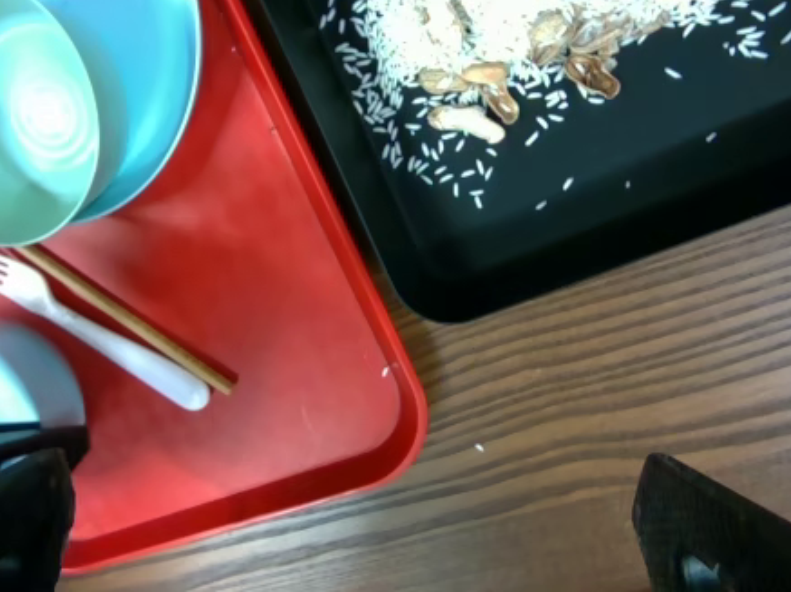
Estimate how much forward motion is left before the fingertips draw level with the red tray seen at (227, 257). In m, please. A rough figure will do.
0.21
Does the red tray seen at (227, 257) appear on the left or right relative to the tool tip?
left
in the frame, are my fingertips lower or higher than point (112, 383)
lower
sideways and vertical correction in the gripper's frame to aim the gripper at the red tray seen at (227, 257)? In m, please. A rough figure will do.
left: 0.07, down: 0.05
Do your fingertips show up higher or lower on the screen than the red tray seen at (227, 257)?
lower
